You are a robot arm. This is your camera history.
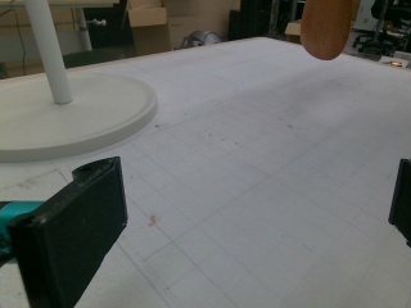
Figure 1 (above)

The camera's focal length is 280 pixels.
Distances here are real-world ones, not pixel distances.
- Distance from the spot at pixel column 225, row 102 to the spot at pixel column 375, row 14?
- Approx. 149.8 inches
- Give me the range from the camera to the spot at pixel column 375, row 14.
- Approx. 124.5 inches
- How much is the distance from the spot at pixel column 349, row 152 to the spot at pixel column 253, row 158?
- Approx. 3.9 inches
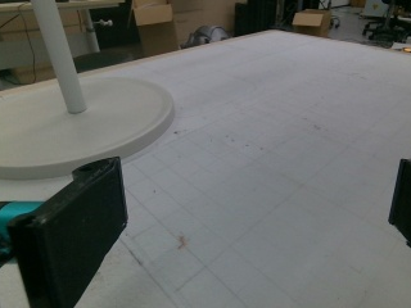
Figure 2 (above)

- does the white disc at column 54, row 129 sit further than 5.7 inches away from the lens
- Yes
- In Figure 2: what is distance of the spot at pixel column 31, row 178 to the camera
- Approx. 9.3 inches
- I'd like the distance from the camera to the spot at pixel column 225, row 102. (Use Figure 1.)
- Approx. 14.5 inches
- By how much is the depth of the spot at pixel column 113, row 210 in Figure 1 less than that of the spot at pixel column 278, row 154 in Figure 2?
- 6.3 inches
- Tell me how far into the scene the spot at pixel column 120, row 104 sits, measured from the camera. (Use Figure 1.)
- Approx. 12.9 inches
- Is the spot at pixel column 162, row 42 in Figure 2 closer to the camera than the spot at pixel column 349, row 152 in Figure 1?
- No
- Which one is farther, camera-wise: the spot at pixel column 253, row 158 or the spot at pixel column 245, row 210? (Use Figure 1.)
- The spot at pixel column 253, row 158
